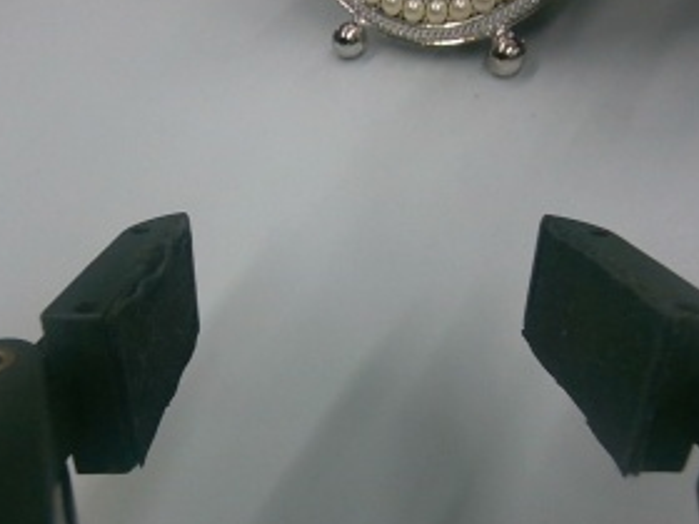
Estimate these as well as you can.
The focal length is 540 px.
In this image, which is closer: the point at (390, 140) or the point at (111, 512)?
The point at (111, 512).

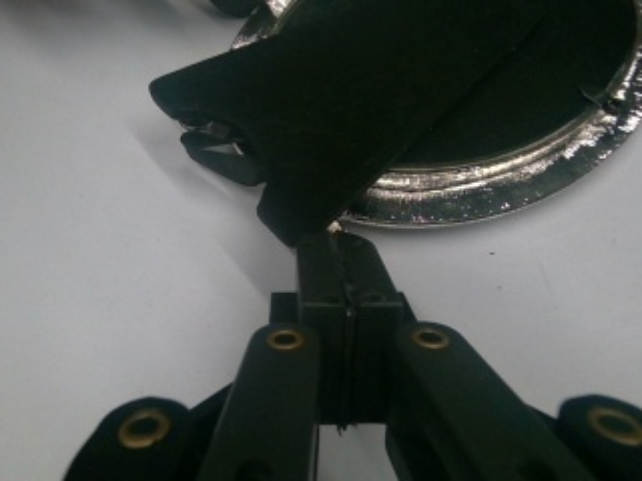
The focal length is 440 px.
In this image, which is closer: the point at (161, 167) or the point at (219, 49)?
The point at (161, 167).

